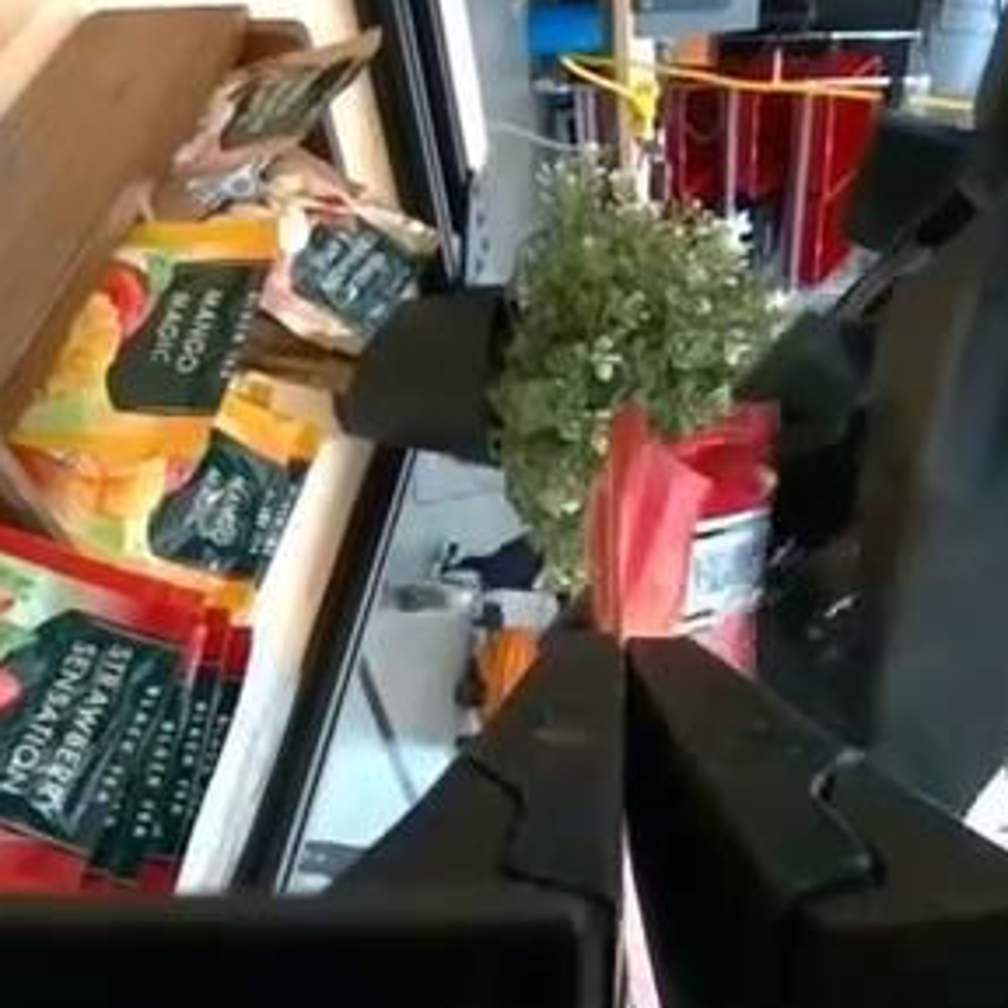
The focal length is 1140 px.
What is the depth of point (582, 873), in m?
0.06
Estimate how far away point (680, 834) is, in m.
0.08
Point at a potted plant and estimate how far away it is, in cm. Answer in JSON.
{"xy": [635, 313], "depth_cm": 45.2}
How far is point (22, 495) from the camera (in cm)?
22.7
